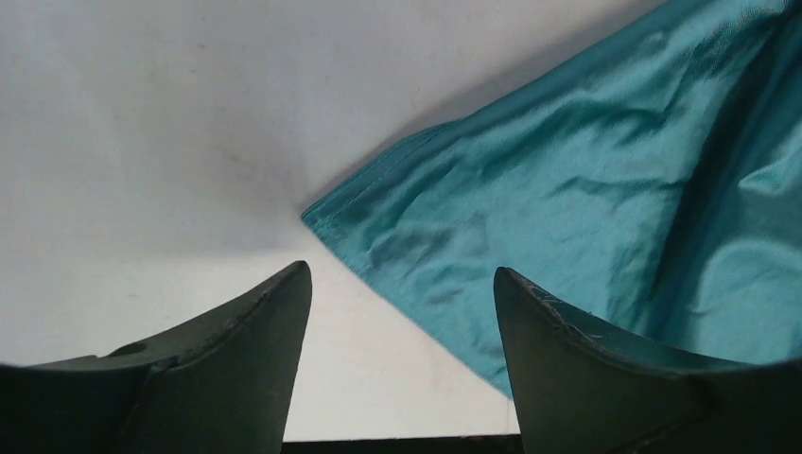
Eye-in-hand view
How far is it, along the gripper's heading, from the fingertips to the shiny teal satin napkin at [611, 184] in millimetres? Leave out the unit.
45

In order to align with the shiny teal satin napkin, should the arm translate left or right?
right

